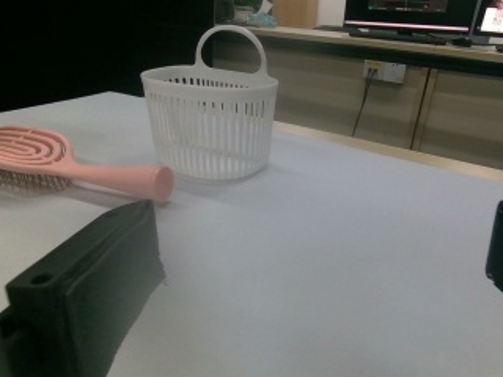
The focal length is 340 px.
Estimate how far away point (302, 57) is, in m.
1.549
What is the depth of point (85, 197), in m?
0.304
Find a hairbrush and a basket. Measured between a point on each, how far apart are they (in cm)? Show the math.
Hairbrush: pixel (18, 157), depth ~ 29.1 cm
Basket: pixel (209, 104), depth ~ 30.4 cm
Offset in the image plane ~ 16.9 cm
Depth offset = 30.4 - 29.1 = 1.3 cm
Straight-line distance = sqrt(offset in the image plane**2 + depth offset**2) = sqrt(16.9**2 + 1.3**2) = 16.9 cm
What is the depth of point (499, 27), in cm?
145.2
